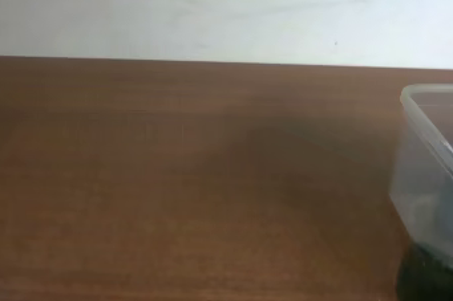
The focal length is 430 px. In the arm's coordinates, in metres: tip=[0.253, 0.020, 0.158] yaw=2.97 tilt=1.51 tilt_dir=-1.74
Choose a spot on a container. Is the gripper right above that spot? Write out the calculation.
Container: at (436, 178)
Spot straight below the gripper: below the image
Gap right in the image ≈ 0.164 m
Gap up in the image ≈ 0.165 m
Image right, in the arm's axes = (cos(yaw), sin(yaw)) = (cos(2.97), sin(2.97)) = (-0.985, 0.171)
Image up, in the arm's axes = (-sin(yaw), cos(yaw)) = (-0.171, -0.985)
Move = gap right * image right + gap up * image up = 0.164 * (-0.985, 0.171) + 0.165 * (-0.171, -0.985) = (-0.190, -0.134) m
Goal = tip + move = (0.253, 0.020) + (-0.190, -0.134) = (0.063, -0.114) m
Length of the move = sqrt((-0.190)^2 + (-0.134)^2) = 0.232 m
Lined up (within 0.02 m)? 0.232 >= 0.02, so no
